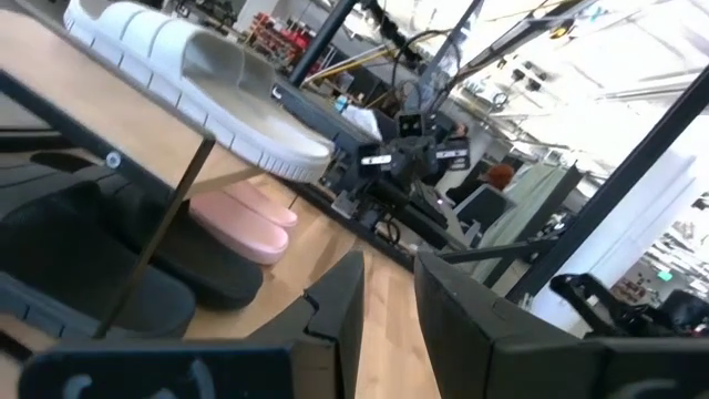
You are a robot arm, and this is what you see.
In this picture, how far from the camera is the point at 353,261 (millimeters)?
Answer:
97
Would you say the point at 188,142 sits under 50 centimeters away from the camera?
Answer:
yes
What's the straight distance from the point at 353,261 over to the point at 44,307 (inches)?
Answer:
8.7
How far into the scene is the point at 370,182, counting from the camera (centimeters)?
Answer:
77.5
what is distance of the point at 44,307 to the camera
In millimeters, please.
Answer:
210
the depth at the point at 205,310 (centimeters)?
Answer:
29.7
